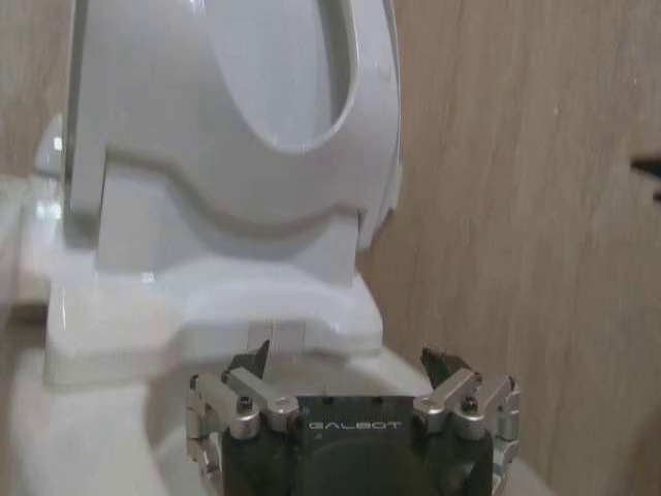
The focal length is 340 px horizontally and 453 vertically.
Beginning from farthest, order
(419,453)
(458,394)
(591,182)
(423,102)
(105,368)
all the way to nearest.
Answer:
(423,102) → (591,182) → (105,368) → (458,394) → (419,453)

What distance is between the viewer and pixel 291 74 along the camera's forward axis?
1.508 feet

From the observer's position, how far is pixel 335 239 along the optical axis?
1.585 ft

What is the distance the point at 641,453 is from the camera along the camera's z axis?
0.450 meters

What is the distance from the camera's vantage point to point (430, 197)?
0.742 meters

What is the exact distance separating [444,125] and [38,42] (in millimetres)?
713

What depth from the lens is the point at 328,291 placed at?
1.558ft

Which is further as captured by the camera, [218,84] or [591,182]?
[591,182]

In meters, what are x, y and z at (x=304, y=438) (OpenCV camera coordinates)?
(-0.011, 0.050, 0.118)

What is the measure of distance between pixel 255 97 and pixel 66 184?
21.5cm

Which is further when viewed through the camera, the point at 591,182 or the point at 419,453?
the point at 591,182

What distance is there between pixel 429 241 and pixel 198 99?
0.539m

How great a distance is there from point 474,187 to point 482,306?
0.177 m

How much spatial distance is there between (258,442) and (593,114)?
634 mm

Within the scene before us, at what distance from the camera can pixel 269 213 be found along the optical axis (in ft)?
1.354

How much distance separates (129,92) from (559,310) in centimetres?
62.0

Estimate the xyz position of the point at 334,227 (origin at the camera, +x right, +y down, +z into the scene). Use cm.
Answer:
(-0.1, -2.5, 47.9)

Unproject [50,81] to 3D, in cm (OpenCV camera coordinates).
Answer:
(-41.8, -18.7, 48.9)

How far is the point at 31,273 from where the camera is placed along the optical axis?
0.285 meters

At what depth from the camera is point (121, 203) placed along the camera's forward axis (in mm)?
317

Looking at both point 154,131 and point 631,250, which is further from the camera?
point 631,250

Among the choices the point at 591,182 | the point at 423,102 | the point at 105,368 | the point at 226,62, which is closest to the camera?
the point at 105,368

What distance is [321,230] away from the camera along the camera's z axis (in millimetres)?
470
